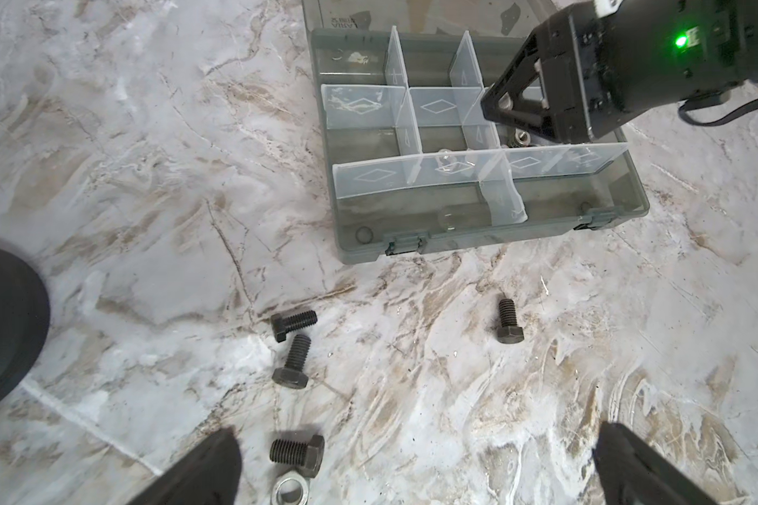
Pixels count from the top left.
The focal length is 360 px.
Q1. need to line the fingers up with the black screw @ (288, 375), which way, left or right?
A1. Left.

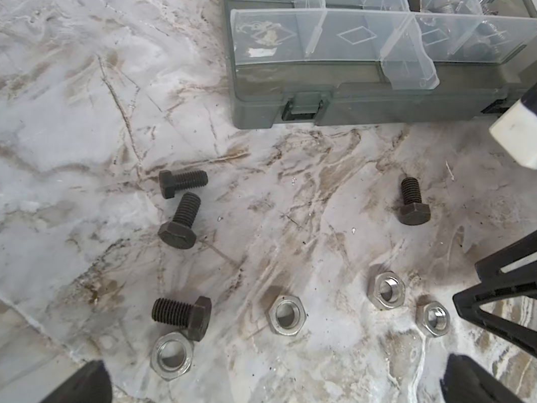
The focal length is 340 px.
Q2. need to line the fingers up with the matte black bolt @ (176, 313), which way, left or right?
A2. Left.

